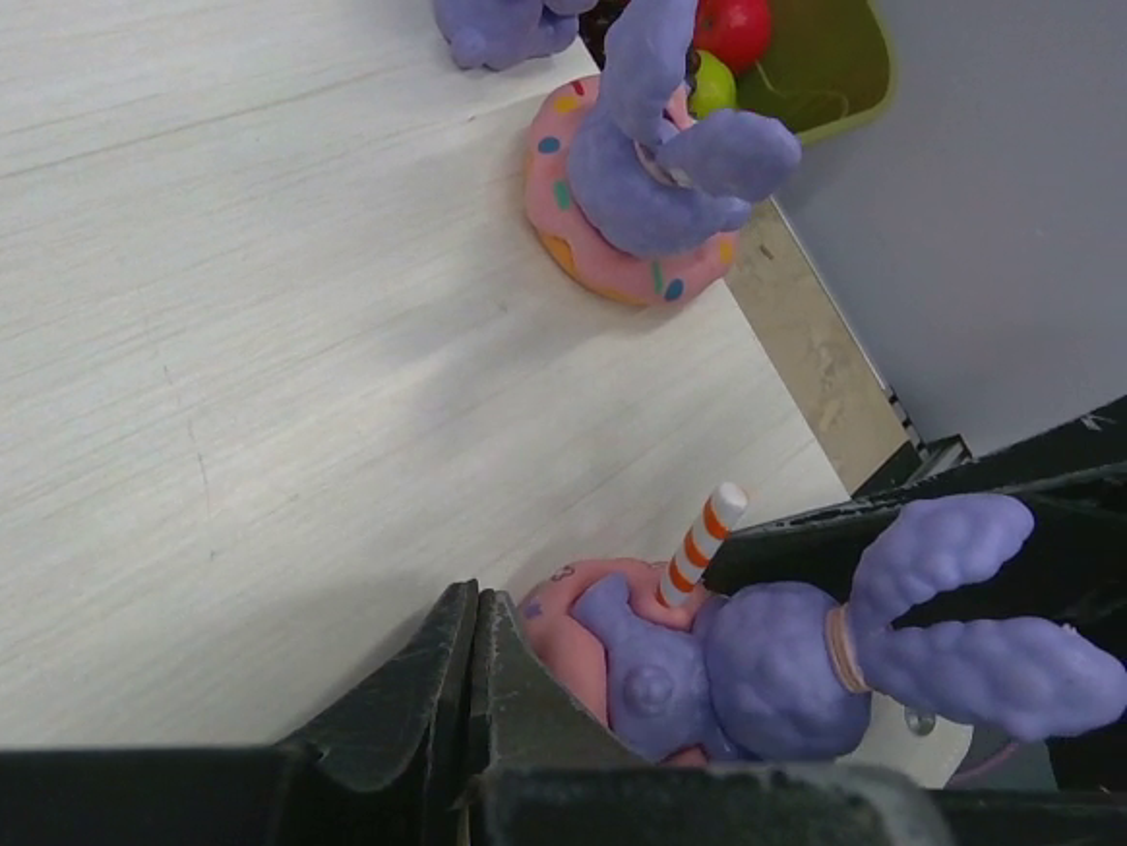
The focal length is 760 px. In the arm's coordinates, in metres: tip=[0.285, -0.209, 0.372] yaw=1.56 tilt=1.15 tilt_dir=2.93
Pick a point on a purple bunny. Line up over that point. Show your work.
Purple bunny: at (492, 33)
Spot straight below the gripper: (455, 601)
Offset right in the picture ≈ 0.000 m
Offset up in the picture ≈ 0.134 m
Picture right, in the arm's axes = (cos(yaw), sin(yaw)) = (cos(1.56), sin(1.56)) = (0.011, 1.000)
Picture up, in the arm's axes = (-sin(yaw), cos(yaw)) = (-1.000, 0.011)
Move = offset right · picture right + offset up · picture up = 0.000 · (0.011, 1.000) + 0.134 · (-1.000, 0.011) = (-0.134, 0.001) m
Goal = tip + move = (0.285, -0.209) + (-0.134, 0.001) = (0.151, -0.208) m
Distance to move = √((-0.134)² + 0.001²) = 0.134 m
Already lined up (within 0.02 m)? 0.134 ≥ 0.02, so no
